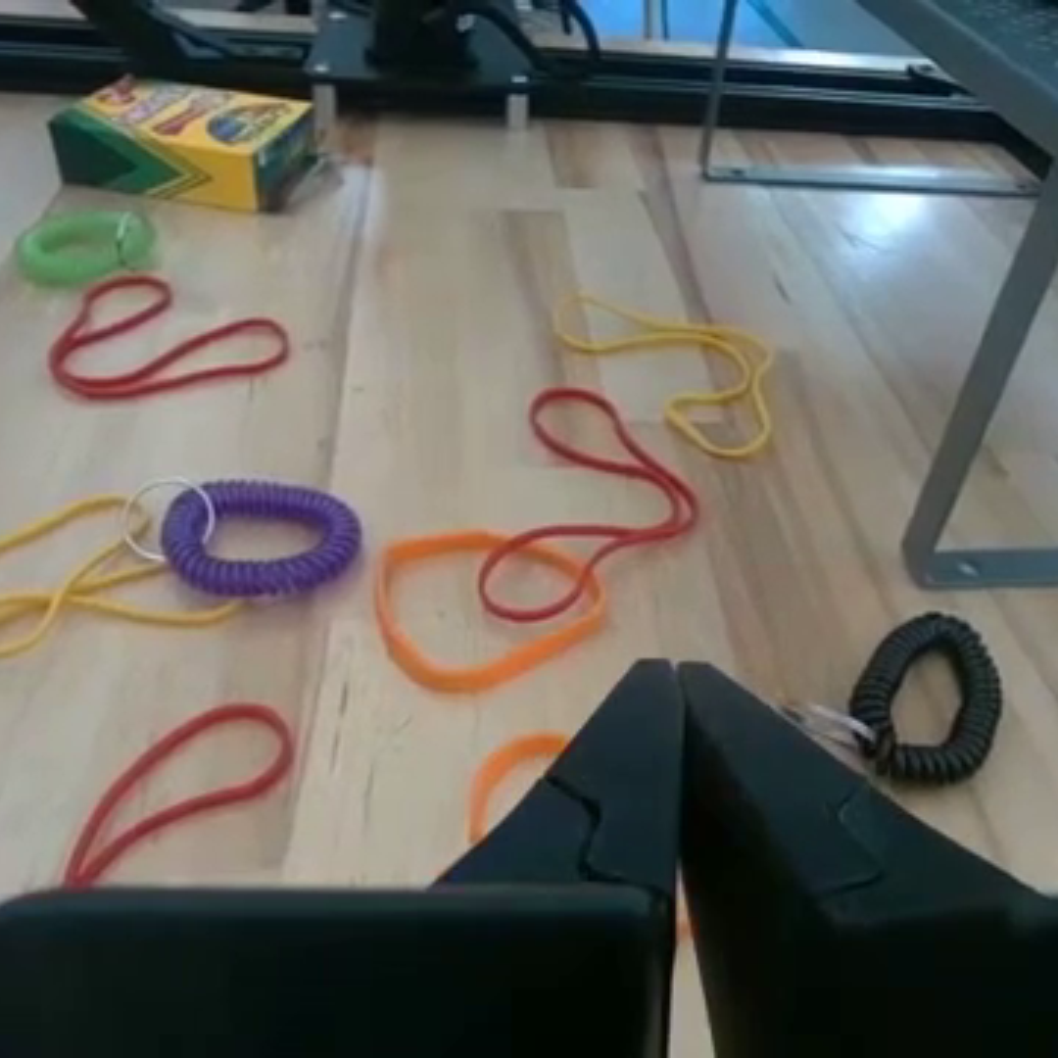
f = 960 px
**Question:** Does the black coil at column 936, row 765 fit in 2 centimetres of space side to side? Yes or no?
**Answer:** No

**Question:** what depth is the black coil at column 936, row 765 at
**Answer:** Roughly 22.7 centimetres from the viewpoint.

